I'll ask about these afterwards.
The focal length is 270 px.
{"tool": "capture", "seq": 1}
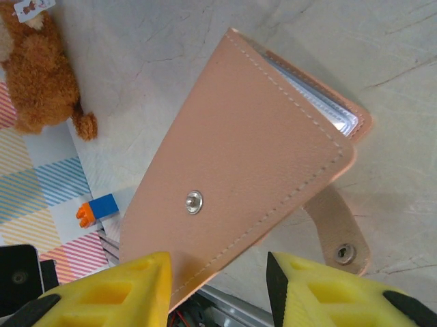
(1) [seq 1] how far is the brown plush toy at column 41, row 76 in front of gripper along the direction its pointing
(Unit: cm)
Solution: 31.6
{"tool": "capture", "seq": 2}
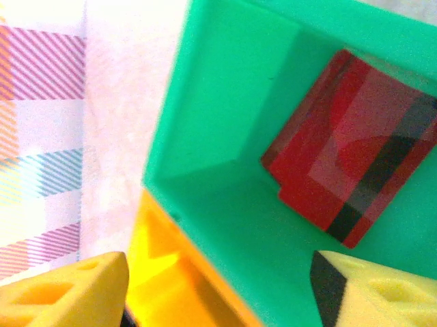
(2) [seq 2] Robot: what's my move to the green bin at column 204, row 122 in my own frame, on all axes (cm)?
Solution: 0.8 to the left, 2.5 up, 8.4 forward
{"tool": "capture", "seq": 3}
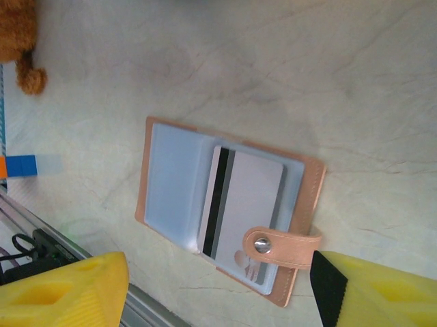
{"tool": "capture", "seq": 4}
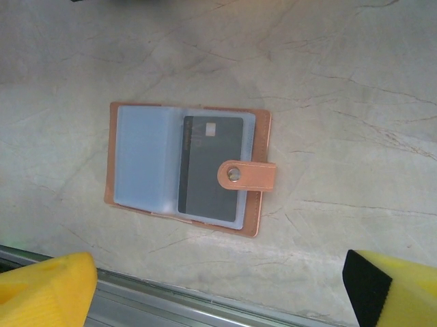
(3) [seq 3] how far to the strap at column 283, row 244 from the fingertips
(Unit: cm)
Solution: 7.1
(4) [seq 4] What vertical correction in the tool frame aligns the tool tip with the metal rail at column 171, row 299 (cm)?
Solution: 15.8 down
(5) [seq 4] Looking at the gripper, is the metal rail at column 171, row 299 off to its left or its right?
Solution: left
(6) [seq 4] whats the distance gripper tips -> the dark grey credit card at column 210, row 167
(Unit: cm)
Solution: 13.7
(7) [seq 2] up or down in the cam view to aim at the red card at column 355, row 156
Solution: up
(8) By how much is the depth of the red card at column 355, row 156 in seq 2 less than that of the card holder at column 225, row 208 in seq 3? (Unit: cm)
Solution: 5.1
